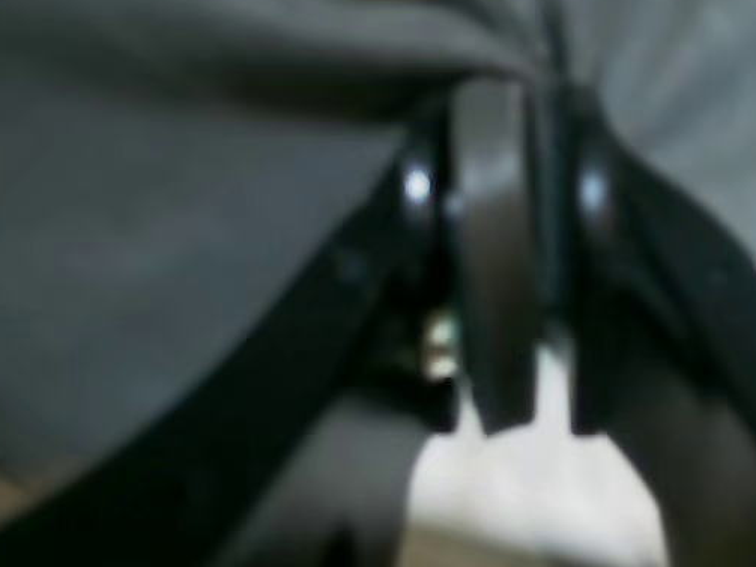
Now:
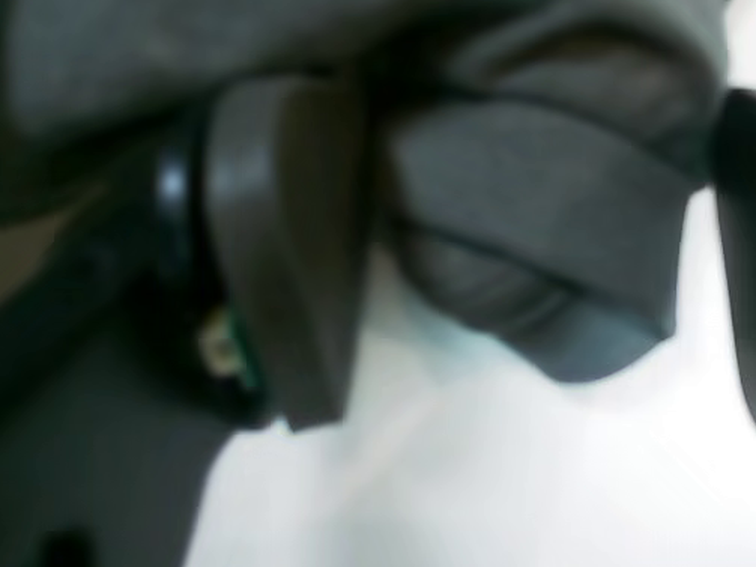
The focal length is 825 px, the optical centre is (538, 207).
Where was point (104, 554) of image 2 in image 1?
on the gripper
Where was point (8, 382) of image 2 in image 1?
on the gripper
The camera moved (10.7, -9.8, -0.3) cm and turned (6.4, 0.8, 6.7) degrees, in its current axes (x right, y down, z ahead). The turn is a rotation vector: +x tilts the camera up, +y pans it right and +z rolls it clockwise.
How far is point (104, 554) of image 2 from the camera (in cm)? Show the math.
In image 1: it moves with the camera, so can't triangulate
Depth by eye ≈ 7.2 cm
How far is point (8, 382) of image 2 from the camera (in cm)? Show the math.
In image 1: it moves with the camera, so can't triangulate
Depth by eye ≈ 6.2 cm
